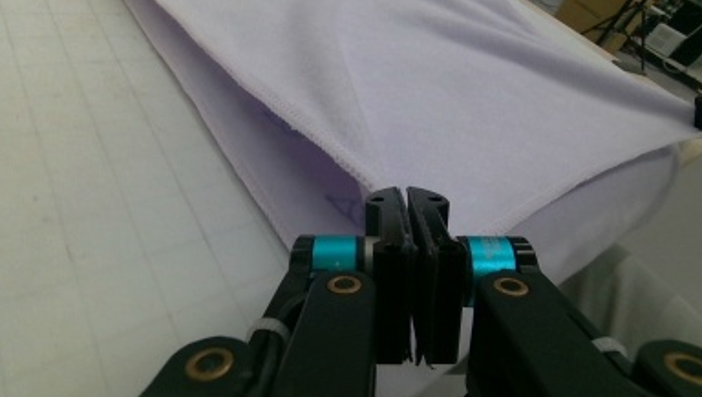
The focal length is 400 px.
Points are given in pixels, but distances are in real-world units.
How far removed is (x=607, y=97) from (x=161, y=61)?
316 mm

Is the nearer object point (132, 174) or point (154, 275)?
point (154, 275)

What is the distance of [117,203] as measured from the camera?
0.147 m

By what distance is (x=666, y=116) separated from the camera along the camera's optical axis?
30.2cm

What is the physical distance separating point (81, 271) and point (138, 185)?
40mm

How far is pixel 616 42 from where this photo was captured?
2.531m

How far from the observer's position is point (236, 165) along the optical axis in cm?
17.3

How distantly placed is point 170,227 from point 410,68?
16.9 cm

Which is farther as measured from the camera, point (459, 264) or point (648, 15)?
point (648, 15)

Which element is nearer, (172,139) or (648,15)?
(172,139)

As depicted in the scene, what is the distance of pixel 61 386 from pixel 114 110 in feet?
0.390

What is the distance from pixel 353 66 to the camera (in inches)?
9.03

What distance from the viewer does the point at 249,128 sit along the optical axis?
7.33 inches

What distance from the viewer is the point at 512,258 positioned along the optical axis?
7.9cm

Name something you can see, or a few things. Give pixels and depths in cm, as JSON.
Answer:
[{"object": "cloth", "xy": [452, 85], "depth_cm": 24.4}]

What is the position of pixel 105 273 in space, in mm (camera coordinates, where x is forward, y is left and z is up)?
(129, 79, -24)

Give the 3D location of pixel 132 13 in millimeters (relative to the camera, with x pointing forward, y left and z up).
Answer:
(237, 128, 109)

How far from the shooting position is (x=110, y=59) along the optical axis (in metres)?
0.204
